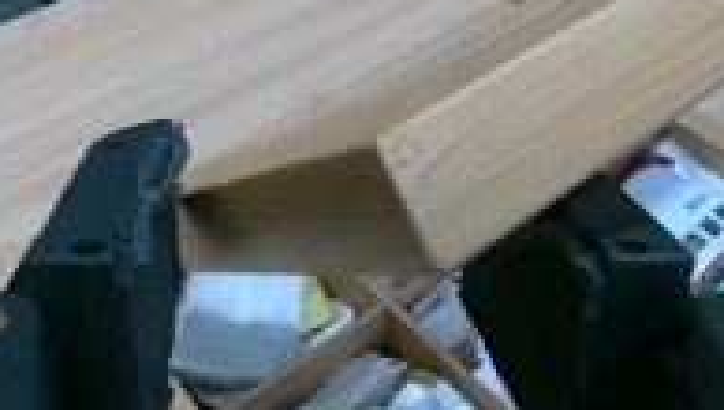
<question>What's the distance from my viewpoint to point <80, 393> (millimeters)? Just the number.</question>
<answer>80</answer>
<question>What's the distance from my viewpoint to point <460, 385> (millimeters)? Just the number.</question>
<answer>237</answer>
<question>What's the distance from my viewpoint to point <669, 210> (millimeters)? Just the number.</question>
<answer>290</answer>
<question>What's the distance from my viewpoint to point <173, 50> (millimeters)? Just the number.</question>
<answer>463</answer>
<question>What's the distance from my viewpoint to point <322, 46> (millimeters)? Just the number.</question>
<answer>466</answer>
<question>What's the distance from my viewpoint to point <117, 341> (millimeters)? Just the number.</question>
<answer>79</answer>
